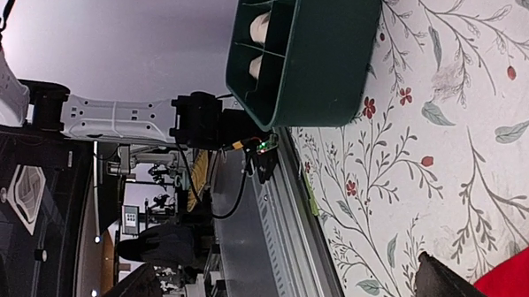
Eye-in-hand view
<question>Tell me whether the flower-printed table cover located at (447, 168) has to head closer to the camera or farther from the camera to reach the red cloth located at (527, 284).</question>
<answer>closer</answer>
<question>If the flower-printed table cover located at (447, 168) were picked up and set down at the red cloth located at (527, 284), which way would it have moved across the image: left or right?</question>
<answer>right</answer>
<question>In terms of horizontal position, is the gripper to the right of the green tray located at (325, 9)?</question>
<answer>no</answer>
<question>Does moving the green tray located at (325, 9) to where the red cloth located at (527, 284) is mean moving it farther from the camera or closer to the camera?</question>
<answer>closer</answer>
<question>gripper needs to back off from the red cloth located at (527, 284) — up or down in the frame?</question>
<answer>up</answer>
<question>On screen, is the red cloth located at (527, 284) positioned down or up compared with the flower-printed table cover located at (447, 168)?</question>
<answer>down</answer>
